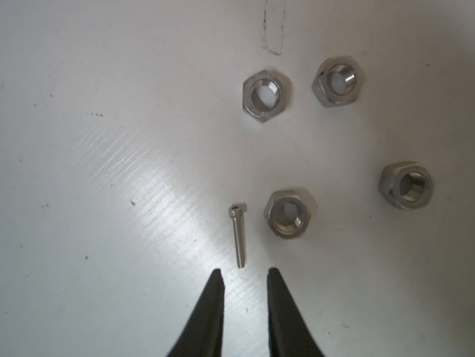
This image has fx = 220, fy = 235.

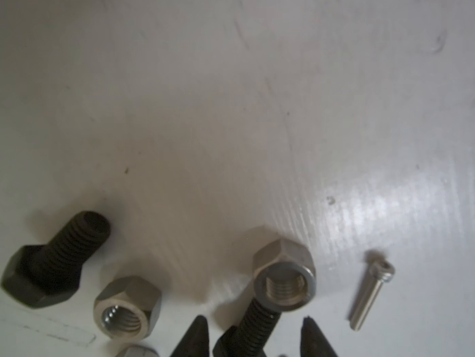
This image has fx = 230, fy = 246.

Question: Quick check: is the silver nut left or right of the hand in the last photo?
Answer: Left

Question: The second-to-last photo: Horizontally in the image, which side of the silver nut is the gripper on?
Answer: Left

